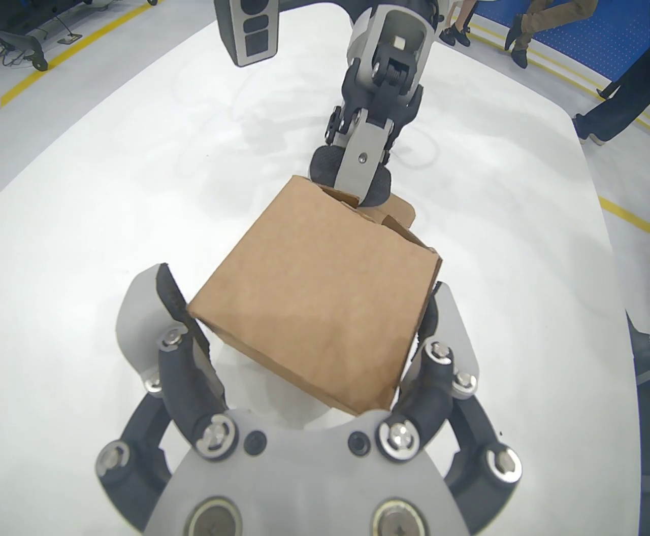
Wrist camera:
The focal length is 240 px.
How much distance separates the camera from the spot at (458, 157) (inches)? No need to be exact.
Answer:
Looks like 11 inches.
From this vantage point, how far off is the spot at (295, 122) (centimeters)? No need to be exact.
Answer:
Roughly 25 centimeters from the viewpoint.
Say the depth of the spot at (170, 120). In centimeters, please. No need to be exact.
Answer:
Roughly 23 centimeters from the viewpoint.
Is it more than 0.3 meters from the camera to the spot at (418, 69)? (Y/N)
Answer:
N
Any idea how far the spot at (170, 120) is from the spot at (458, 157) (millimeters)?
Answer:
I get 316 millimeters.
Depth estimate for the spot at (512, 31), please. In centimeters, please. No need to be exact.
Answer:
It's 170 centimeters away.
